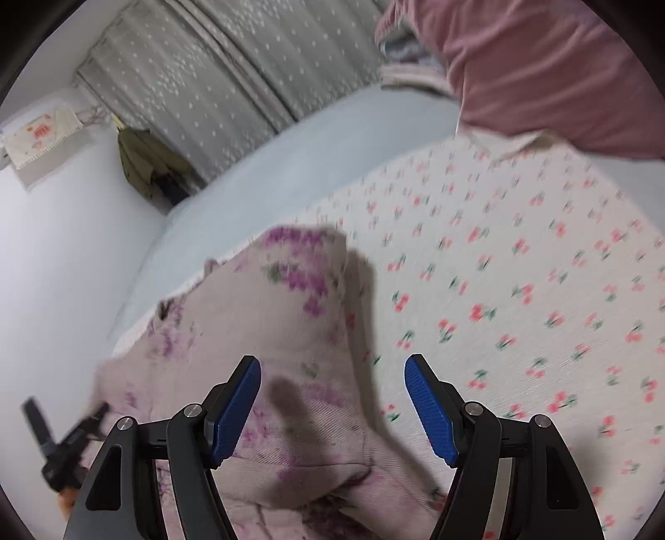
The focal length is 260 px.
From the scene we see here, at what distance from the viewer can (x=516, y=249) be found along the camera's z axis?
0.516 ft

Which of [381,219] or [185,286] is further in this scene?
[185,286]

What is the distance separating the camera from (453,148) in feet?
0.90

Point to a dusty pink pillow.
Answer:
(540, 71)

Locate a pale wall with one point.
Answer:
(62, 249)

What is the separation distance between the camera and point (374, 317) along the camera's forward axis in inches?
7.76

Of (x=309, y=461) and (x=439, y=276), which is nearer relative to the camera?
(x=309, y=461)

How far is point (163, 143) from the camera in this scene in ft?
5.17

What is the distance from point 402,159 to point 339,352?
0.29 metres

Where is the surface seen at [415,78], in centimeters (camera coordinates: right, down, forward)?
(21.3, -55.3, 47.5)

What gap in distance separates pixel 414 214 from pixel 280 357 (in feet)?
0.62

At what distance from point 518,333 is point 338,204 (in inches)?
10.73

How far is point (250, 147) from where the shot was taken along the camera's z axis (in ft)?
5.95

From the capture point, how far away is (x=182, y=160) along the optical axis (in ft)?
5.67

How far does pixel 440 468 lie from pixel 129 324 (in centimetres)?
92.0

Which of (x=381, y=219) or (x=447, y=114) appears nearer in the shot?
(x=381, y=219)

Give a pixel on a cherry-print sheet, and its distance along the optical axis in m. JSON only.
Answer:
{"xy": [520, 270], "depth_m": 0.147}

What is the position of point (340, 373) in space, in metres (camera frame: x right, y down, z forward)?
(0.003, 0.049, 0.140)

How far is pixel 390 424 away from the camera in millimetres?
140

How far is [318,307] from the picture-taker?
16.2 cm
